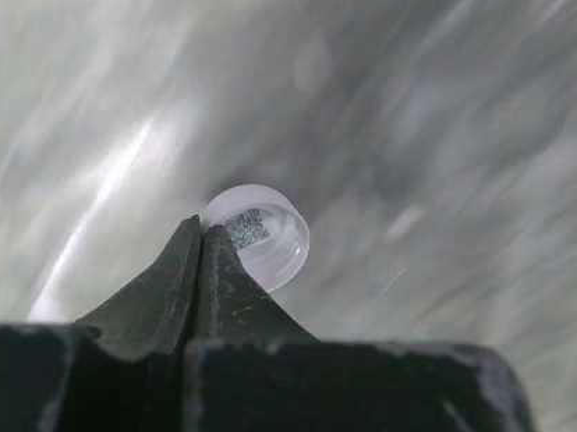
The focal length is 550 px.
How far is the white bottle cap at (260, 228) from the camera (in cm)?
17.0
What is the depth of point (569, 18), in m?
0.131
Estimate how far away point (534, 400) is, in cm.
18.9
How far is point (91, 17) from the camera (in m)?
0.140
